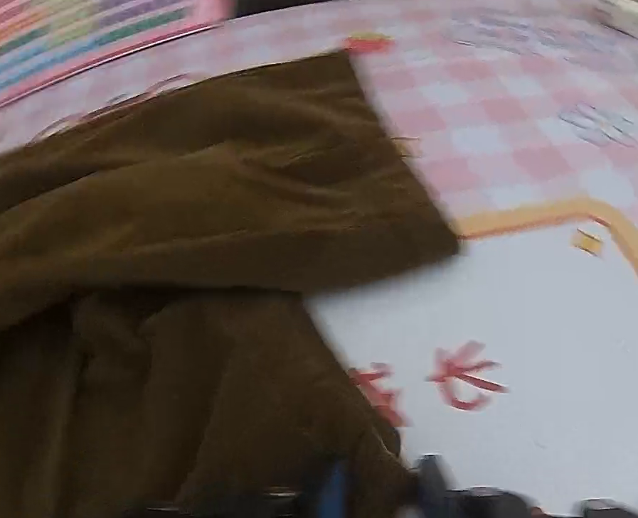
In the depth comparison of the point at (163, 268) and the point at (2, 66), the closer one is the point at (163, 268).
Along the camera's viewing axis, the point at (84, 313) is 0.18 m out.
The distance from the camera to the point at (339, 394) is 0.15 m.
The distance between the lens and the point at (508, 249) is 0.22 m.
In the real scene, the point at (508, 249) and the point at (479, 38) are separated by 0.22 m, point to point.
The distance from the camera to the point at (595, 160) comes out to 0.25 m.
